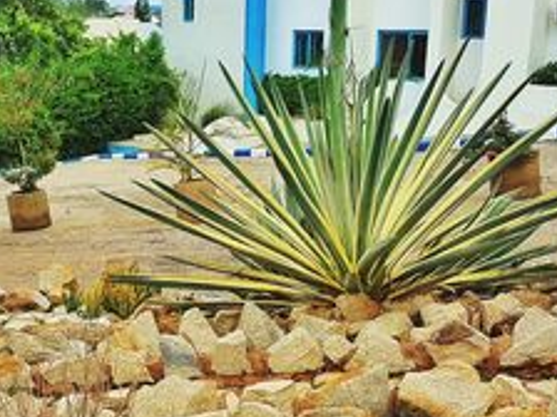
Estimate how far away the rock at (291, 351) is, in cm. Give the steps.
Edges: (267, 353), (323, 353)
Actual size ~ 18.2 cm
Apparent size = 323 - 267 = 56 px
Focal length ~ 920 px
Distance = focal length * actual size / apparent size = 920 * 18.2 / 56 = 299.0 cm
